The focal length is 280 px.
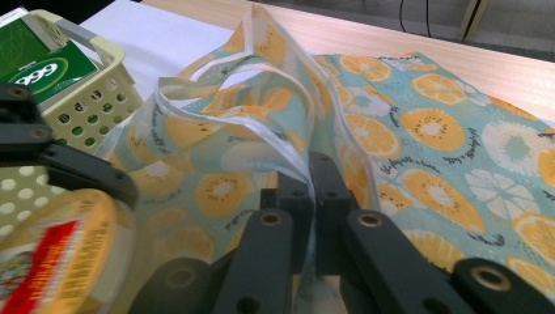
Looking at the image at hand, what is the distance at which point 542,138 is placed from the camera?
21.3 centimetres

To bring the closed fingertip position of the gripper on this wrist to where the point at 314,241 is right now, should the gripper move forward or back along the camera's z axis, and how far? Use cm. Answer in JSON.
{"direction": "back", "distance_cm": 2.8}

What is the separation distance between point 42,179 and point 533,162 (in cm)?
37.6

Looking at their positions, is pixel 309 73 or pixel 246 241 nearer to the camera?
pixel 246 241

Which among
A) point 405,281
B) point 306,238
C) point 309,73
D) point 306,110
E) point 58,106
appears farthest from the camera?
point 58,106

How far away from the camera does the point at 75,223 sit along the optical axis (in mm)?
111

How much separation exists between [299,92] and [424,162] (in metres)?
0.129

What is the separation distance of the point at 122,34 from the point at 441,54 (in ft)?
1.456

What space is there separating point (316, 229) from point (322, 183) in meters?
0.014

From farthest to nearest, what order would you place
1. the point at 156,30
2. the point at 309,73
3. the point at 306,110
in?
the point at 156,30 > the point at 309,73 > the point at 306,110

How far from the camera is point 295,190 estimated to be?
8.6 cm

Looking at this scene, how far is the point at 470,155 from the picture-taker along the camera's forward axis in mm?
212

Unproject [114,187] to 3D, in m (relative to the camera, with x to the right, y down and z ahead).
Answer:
(-0.064, 0.012, 0.111)

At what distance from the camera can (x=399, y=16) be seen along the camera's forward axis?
1469 mm

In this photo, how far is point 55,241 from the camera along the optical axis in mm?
107

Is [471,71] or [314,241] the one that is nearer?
[314,241]

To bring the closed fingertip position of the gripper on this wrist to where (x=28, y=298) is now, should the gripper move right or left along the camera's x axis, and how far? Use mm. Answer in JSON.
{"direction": "left", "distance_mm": 91}

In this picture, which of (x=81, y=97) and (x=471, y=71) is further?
(x=471, y=71)

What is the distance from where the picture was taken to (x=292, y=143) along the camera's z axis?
10.4 centimetres

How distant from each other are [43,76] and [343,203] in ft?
0.942

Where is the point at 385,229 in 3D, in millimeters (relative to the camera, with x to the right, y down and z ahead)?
(26, 17, 68)

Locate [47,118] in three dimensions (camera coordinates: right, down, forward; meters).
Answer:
(-0.169, -0.029, 0.208)

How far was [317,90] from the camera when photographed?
0.161m

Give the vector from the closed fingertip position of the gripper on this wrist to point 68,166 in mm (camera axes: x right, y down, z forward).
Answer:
(-97, -4, 8)

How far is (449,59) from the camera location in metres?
0.308

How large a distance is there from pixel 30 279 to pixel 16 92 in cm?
8.1

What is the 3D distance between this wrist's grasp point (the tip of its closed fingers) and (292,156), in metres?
0.017
